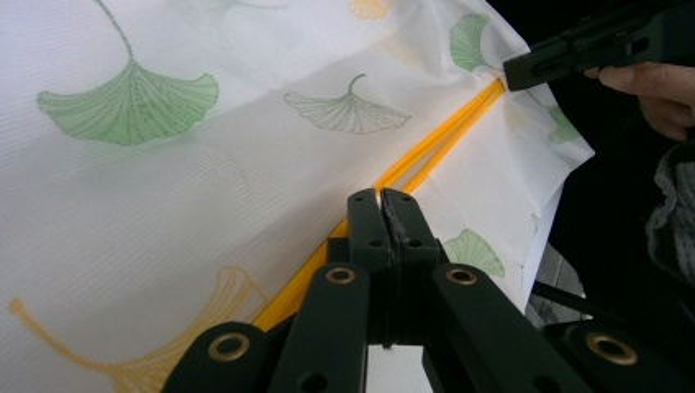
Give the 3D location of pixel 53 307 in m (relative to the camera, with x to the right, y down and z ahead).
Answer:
(-0.079, 0.030, 0.095)

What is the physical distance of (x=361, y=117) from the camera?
0.644 feet

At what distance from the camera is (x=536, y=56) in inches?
9.30

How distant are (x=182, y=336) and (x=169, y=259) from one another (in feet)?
0.080

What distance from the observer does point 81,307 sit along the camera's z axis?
98mm

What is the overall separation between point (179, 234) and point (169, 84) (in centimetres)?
6.2

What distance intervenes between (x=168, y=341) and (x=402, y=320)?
0.232 ft

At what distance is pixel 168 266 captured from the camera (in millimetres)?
114

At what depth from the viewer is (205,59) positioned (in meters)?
0.154

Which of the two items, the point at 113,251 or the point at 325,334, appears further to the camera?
the point at 113,251

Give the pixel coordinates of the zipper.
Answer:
[435,148]

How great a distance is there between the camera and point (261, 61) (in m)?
0.171

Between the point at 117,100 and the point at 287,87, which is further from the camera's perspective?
the point at 287,87

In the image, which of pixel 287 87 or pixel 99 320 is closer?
pixel 99 320

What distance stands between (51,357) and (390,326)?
0.087 m

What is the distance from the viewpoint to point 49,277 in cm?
9.7

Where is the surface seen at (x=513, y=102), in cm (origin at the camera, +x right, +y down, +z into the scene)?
(12.0, -6.8, 25.5)

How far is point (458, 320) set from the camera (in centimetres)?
6.5
